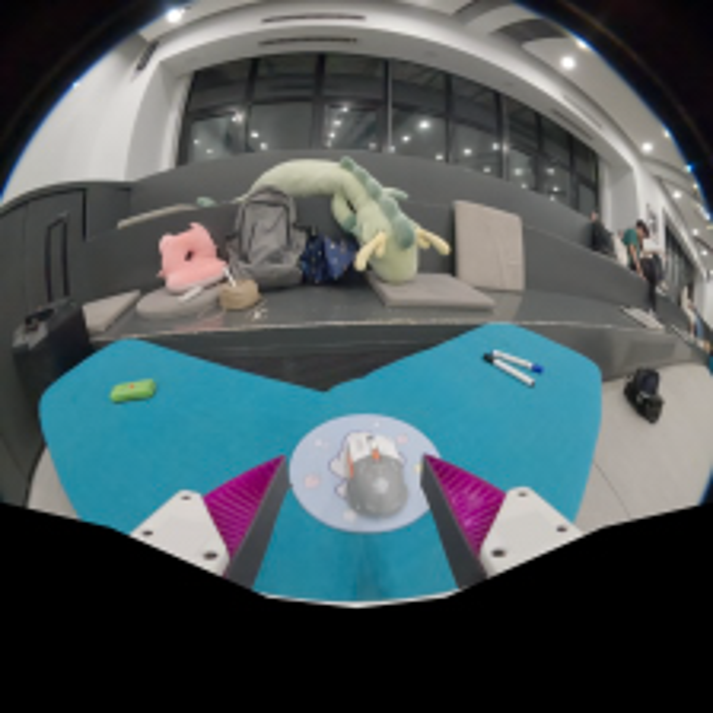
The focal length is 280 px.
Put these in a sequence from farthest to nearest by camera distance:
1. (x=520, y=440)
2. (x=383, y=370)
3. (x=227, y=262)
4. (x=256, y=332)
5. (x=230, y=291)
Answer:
1. (x=227, y=262)
2. (x=230, y=291)
3. (x=256, y=332)
4. (x=383, y=370)
5. (x=520, y=440)

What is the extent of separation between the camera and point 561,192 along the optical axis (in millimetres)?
2551

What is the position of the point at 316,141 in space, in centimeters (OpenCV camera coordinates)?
(-39.1, -207.9, 209.1)

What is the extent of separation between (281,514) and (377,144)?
3.02 metres

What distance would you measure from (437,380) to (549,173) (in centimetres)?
399.1

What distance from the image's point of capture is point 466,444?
1.233 feet

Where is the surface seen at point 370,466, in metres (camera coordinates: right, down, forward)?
(0.015, 0.120, 0.286)

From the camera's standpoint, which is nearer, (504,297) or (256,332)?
(256,332)

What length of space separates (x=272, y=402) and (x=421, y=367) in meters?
0.32

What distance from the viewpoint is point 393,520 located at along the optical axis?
0.26 metres

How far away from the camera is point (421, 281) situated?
3.828 ft

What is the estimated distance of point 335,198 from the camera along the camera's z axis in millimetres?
1102

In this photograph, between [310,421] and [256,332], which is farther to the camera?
[256,332]

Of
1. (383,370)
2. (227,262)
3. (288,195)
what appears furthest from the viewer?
(227,262)

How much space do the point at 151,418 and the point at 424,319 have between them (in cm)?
77.2

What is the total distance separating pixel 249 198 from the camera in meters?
0.95

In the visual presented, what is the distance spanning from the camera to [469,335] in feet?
2.48

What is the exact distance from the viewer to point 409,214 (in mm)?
1222

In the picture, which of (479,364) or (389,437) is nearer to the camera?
(389,437)

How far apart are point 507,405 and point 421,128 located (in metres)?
3.01

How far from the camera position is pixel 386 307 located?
939 millimetres

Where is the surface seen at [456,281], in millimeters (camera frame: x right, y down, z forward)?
(475, -351, 1239)

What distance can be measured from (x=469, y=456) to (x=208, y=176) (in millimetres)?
2025
